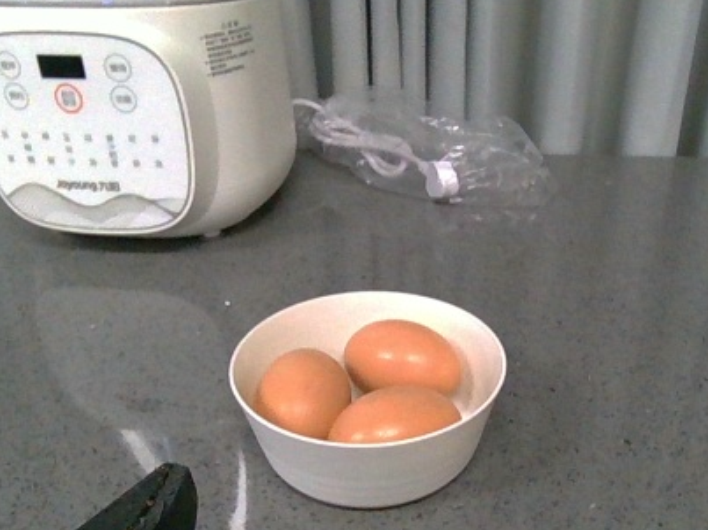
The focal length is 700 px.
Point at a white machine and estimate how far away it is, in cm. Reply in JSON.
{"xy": [123, 64], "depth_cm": 42.7}
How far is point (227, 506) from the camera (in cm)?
29.1
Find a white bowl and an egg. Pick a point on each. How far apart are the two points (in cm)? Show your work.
White bowl: at (404, 471), depth ≈ 27.1 cm
Egg: at (397, 413), depth ≈ 27.8 cm
Offset across the image ≈ 2.2 cm
Depth offset = 27.8 − 27.1 = 0.7 cm
Total distance = √(offset across the image² + depth offset²) = √(2.2² + 0.7²) = 2.3 cm
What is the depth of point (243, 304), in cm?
44.1
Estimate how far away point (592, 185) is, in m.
0.646
